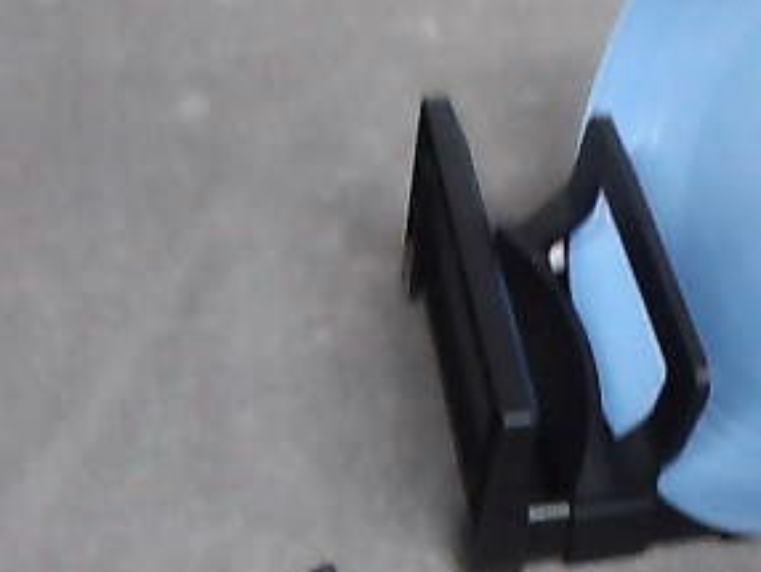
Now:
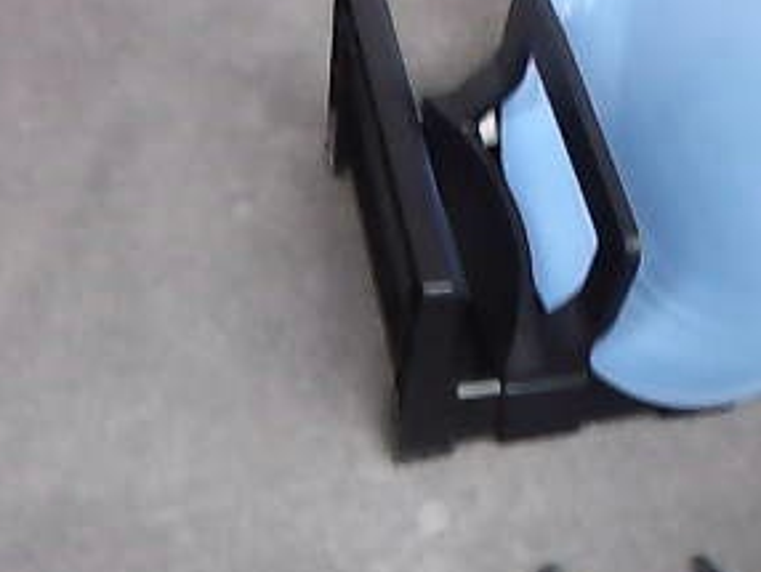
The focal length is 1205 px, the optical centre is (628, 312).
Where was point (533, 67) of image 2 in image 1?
[603, 201]
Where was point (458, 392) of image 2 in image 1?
[529, 515]
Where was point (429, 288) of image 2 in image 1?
[511, 419]
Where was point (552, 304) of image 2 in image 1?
[620, 431]
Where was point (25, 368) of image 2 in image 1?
[116, 488]
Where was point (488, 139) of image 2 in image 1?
[556, 268]
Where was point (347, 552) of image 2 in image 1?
out of view
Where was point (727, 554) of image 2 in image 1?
out of view
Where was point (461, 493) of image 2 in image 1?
out of view
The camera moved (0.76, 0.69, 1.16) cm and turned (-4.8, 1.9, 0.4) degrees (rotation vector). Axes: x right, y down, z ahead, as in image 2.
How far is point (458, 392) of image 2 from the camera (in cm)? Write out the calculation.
Same point in image 1: (529, 515)
Lens distortion: small
Without the rotation = (529, 515) rotated by (4.8, -1.9, -0.4) degrees = (491, 414)
Disparity in x = 491 - 458 = 33 px
Pixels from centre = 491 - 628 = -137 px
Depth = (focal length × move right - pixels from centre × move ahead) / disparity = (1205 × 0.76 - (-137) × 1.16) / 33 = (915.8 - (-158.92)) / 33 = 1074.72 / 33 = 32.6 cm
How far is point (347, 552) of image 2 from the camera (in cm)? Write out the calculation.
Same point in image 1: out of view, so can't triangulate
Depth by eye ≈ 31.8 cm
